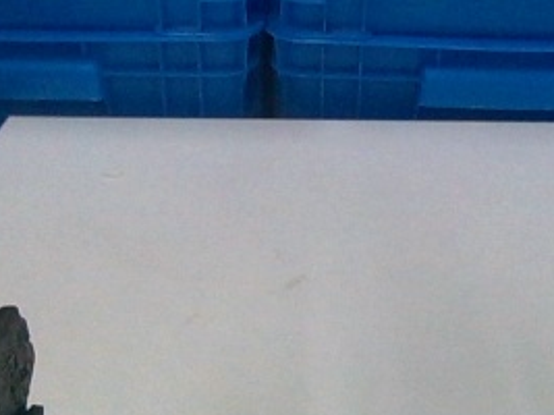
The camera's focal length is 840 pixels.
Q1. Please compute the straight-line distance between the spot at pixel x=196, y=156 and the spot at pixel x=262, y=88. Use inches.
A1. 3.6 inches.

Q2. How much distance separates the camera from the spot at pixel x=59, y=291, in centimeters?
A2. 43.5 centimeters.

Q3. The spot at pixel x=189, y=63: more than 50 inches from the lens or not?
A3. No.

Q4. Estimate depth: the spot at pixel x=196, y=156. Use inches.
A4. 21.0 inches.

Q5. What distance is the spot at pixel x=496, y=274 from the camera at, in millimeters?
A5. 439 millimeters.

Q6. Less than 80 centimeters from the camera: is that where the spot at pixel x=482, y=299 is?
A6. Yes.

